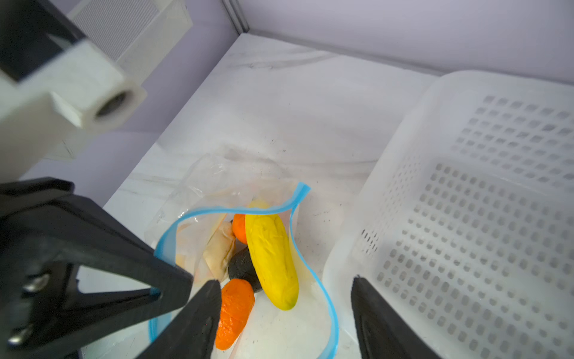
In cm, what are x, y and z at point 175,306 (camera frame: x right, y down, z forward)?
(-6.1, 7.1, 11.4)

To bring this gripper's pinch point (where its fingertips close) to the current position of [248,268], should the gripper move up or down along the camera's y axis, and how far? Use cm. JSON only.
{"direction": "down", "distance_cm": 6.3}

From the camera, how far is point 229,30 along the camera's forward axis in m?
0.576

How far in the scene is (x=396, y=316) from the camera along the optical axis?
2.69 inches

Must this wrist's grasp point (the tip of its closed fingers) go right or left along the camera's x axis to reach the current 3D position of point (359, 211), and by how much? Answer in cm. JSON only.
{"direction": "right", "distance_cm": 7.3}

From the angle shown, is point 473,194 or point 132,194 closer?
point 473,194

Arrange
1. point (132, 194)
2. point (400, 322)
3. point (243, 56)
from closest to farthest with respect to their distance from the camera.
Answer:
point (400, 322)
point (132, 194)
point (243, 56)

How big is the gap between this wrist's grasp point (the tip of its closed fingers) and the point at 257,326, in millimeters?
239

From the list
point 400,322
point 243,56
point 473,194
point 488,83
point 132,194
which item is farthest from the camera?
point 243,56

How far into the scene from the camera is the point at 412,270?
0.798ft

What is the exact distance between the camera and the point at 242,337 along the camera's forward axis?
0.280m

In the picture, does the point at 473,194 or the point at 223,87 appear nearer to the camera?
the point at 473,194

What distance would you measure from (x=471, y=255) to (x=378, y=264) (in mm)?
101

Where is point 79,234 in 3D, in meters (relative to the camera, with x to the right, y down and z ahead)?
(-0.094, 0.026, 0.092)

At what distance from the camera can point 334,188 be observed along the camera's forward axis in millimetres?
317

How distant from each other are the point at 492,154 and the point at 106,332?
0.374 m

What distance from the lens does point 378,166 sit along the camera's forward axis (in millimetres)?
201

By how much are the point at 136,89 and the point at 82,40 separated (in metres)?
0.029

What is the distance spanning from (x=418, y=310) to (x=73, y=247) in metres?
0.308

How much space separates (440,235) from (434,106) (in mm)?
146

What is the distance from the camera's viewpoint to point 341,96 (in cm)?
37.6

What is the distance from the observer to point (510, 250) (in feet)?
0.724

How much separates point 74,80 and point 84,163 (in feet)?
1.730

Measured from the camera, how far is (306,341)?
0.835 ft

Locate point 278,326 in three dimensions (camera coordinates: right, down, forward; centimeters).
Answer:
(-0.7, 19.2, 27.1)

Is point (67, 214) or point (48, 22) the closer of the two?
point (48, 22)

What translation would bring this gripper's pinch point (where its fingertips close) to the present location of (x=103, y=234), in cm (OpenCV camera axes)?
(-9.0, -2.2, 0.8)
